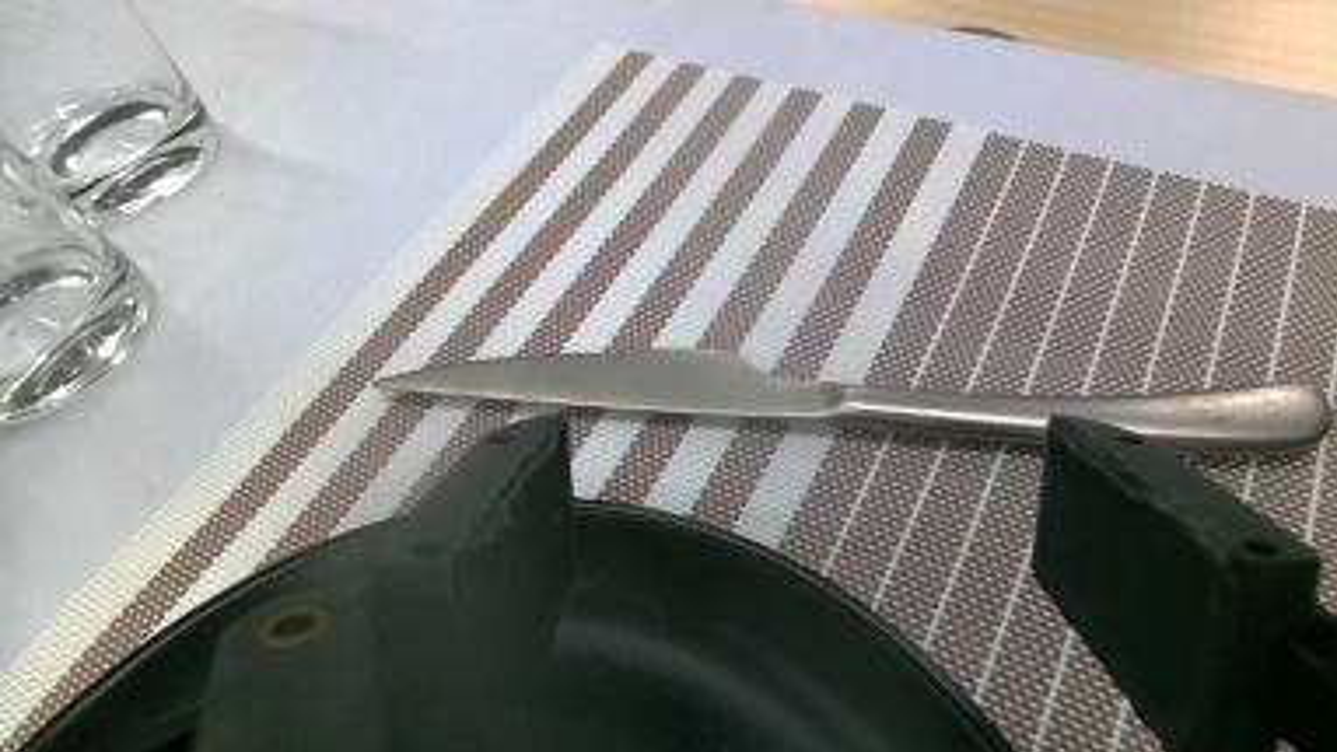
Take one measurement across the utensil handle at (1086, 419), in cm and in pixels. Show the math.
Real span ≈ 10.8 cm
Edges: (838, 419), (1328, 419)
Span in pixels = 1328 − 838 = 490 px
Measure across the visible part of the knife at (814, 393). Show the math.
Real span ≈ 22.2 cm
Edges: (419, 370), (1327, 424)
Span in pixels = √((1327 − 419)² + (424 − 370)²) = 910 px
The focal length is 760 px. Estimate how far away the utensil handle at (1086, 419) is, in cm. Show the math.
Depth = focal length × real span / span in pixels = 760 × 10.8 / 490 = 16.8 cm
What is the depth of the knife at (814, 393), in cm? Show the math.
Depth = focal length × real span / span in pixels = 760 × 22.2 / 910 = 18.5 cm
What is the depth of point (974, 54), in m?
0.257
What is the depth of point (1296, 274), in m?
0.194
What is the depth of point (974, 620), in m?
0.158
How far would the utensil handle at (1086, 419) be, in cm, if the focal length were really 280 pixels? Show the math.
Depth = focal length × real span / span in pixels = 280 × 10.8 / 490 = 6.2 cm
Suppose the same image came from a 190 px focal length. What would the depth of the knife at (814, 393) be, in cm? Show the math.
Depth = focal length × real span / span in pixels = 190 × 22.2 / 910 = 4.6 cm
